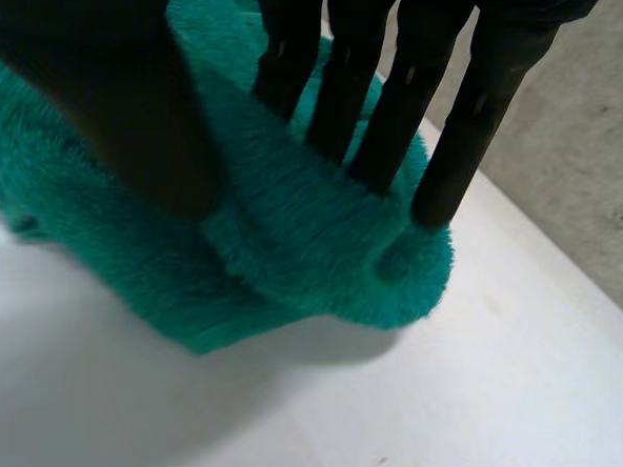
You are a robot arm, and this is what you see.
* **depth of the point at [542, 110] (mm):** 557
* **the point at [621, 369] depth from viewpoint (mm):** 348
* **the point at [221, 399] depth estimate (mm):** 121
